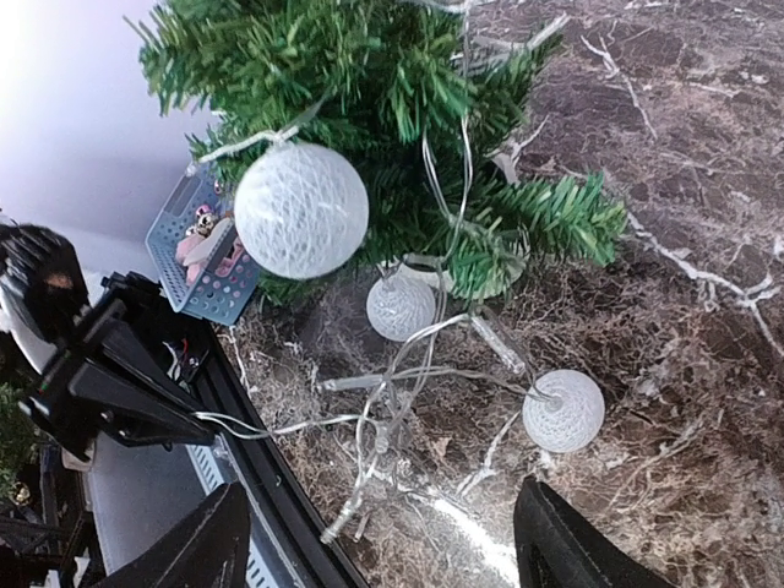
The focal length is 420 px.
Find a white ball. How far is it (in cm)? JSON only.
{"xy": [300, 202], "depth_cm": 13.1}
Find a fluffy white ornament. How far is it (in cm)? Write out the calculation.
Pixel: (401, 303)
Edge pixels: (372, 323), (428, 287)
Apparent size = √((428 − 372)² + (323 − 287)²) = 67 px
Physical size ≈ 4.7 cm
Distance from the camera = focal length × physical size / apparent size = 420 × 4.7 / 67 = 29.5 cm
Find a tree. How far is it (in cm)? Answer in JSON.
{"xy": [254, 60], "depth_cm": 12.8}
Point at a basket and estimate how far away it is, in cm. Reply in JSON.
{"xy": [218, 294], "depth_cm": 47.2}
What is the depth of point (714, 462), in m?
0.179
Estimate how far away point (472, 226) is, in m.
0.168
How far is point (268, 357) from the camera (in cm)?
44.8
